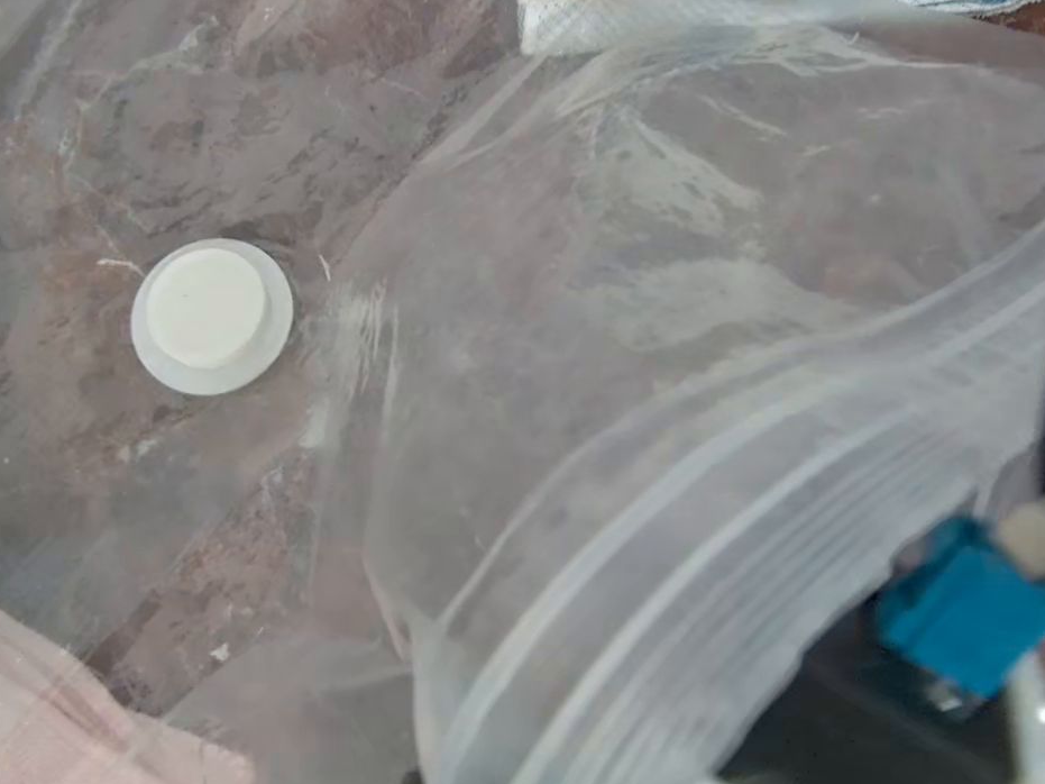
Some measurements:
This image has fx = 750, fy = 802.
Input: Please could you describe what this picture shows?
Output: A round white plastic piece with a wider rim lies on clear, crinkled plastic over a reddish-brown surface, with pale pink material at the lower left and a blurry blue object at the lower right.
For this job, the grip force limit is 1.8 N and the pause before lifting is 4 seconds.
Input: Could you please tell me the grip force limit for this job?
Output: The grip force limit is 1.8 N.
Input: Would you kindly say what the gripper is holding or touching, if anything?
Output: Nothing that can be clearly seen
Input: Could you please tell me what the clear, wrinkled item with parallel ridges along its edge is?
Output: It looks like a clear plastic zip bag.
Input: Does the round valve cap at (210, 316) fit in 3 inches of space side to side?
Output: yes
